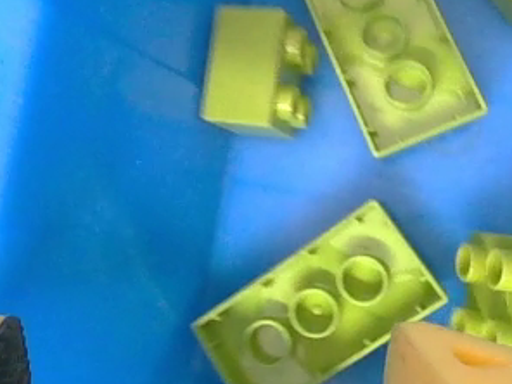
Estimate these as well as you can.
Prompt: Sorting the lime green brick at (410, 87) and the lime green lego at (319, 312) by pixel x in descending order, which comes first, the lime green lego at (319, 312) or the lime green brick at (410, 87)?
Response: The lime green brick.

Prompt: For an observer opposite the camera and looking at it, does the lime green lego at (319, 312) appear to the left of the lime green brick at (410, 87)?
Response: No.

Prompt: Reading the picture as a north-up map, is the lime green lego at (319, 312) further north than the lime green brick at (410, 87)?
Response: No.

